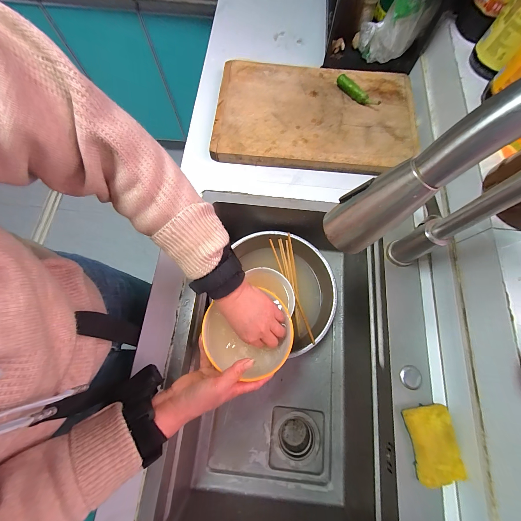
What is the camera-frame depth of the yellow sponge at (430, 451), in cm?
35.8
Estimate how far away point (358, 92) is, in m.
0.53
